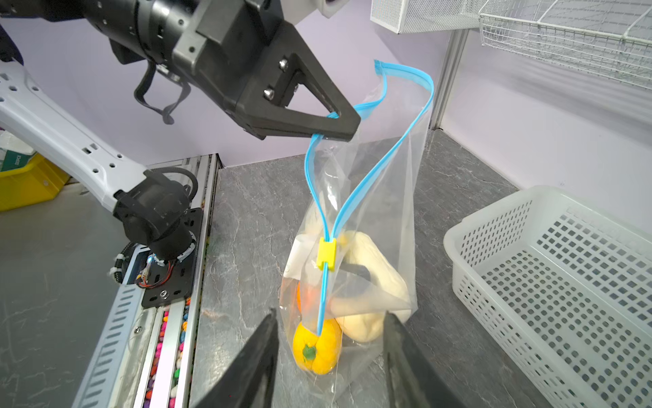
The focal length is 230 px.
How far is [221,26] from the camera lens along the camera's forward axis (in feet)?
0.407

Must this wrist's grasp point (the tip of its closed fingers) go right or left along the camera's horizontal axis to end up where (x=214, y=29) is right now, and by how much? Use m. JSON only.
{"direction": "left", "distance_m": 0.061}

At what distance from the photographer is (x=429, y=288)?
0.376 m

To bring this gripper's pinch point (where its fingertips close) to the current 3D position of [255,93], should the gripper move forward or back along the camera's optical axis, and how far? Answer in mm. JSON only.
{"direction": "forward", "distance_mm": 56}

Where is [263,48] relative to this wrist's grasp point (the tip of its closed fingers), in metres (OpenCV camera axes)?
(-0.043, -0.142, 0.057)

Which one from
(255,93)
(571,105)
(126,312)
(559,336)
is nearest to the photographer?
(255,93)

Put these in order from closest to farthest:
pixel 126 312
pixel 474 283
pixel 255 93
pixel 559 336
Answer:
pixel 255 93 → pixel 474 283 → pixel 559 336 → pixel 126 312

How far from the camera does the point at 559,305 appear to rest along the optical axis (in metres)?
0.347

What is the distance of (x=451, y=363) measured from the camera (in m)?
0.303

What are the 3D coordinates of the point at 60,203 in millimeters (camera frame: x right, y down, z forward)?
(-623, 16, 530)

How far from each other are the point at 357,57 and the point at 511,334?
2.070 feet

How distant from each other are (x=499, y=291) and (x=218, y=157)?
72.8 cm

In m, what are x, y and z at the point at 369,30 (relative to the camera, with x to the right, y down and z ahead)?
(0.102, -0.401, 0.593)

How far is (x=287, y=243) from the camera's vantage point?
44.6 cm

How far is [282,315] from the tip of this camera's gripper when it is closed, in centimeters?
28.7

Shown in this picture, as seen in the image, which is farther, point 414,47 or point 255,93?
point 414,47

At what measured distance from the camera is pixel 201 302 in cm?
36.9

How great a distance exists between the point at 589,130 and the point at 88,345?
0.910 meters

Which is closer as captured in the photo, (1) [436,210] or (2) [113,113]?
(1) [436,210]

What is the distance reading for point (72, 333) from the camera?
1.107ft

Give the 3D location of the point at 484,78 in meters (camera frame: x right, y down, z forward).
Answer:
(0.421, -0.300, 0.624)

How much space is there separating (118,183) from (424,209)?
0.538 meters

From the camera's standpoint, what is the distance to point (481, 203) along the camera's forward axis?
516 millimetres

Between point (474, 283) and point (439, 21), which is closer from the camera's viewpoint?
point (474, 283)

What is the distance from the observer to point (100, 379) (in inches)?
11.74

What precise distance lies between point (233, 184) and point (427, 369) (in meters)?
0.585

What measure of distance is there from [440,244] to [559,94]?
0.393m
